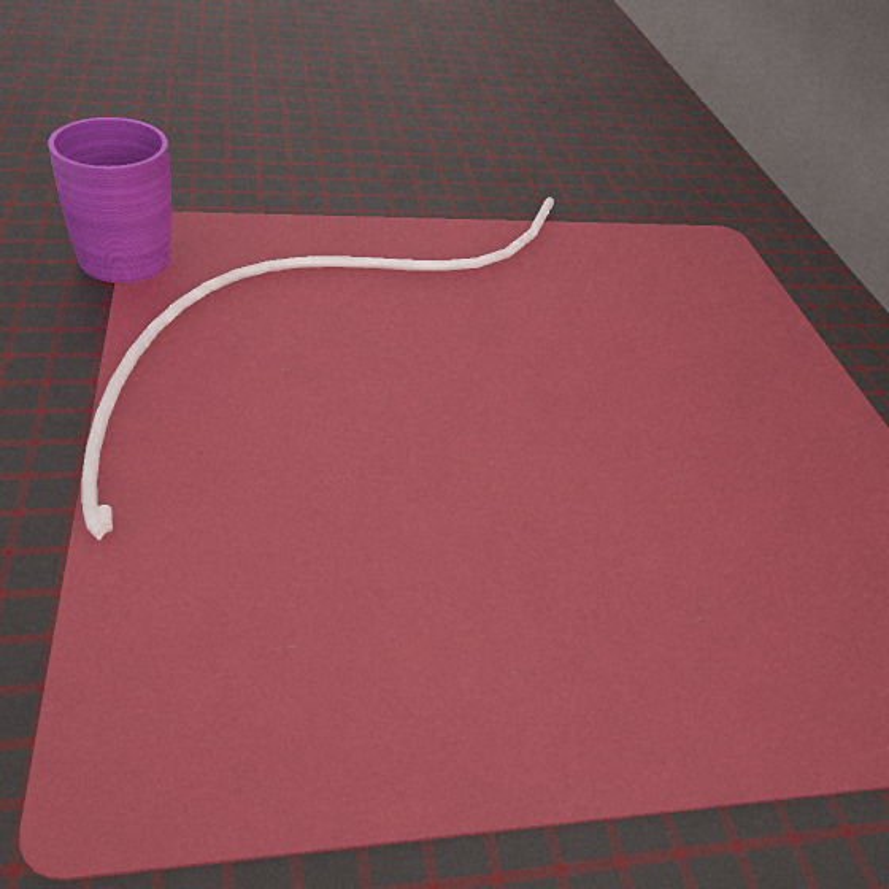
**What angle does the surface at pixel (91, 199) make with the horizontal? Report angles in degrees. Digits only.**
89

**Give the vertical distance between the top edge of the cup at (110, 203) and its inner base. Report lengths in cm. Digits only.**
7.3

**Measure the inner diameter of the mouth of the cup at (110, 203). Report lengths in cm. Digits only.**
5.7

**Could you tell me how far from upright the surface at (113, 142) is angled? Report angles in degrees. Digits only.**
1

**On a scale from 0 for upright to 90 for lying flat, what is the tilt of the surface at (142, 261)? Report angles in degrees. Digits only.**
7

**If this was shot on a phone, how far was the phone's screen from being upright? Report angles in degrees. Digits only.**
43

